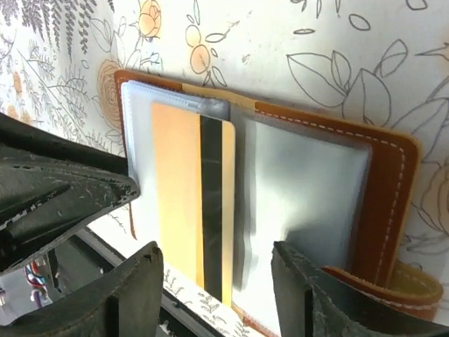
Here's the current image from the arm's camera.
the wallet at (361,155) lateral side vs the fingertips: Right
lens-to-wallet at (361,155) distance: 0.111 m
